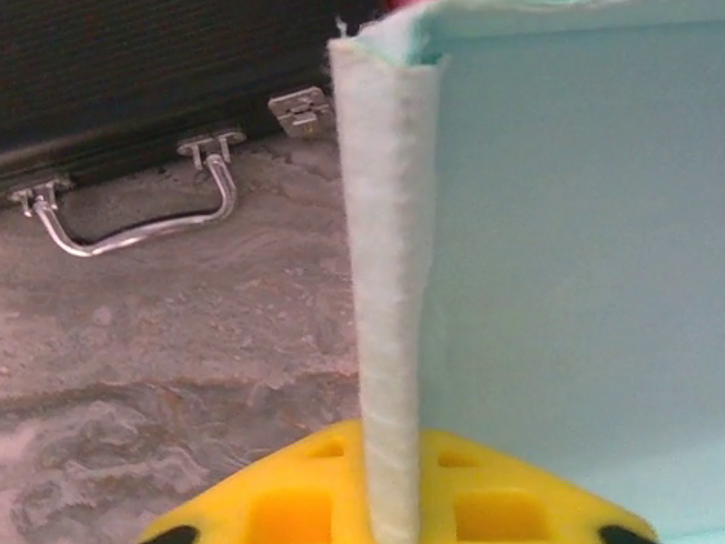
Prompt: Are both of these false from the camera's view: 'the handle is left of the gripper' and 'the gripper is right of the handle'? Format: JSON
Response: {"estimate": "no"}

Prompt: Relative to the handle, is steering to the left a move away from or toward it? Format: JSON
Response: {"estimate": "toward"}

